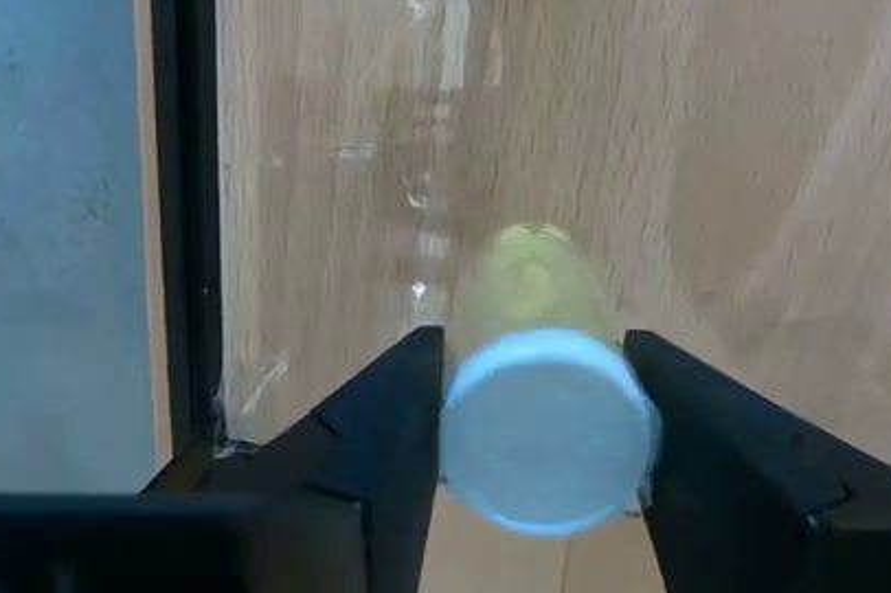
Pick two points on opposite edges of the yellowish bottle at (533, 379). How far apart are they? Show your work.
True size ≈ 2.3 cm
Opposite edges: (448, 379), (635, 379)
Size in the image = 635 - 448 = 187 px
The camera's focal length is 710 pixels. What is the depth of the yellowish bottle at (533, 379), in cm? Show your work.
Distance = focal length × true size / size in the image = 710 × 2.3 / 187 = 8.7 cm
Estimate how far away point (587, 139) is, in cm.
13.6
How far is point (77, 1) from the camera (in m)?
1.104
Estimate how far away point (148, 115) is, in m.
0.178
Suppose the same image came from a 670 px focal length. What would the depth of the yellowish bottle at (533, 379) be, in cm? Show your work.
Distance = focal length × true size / size in the image = 670 × 2.3 / 187 = 8.2 cm
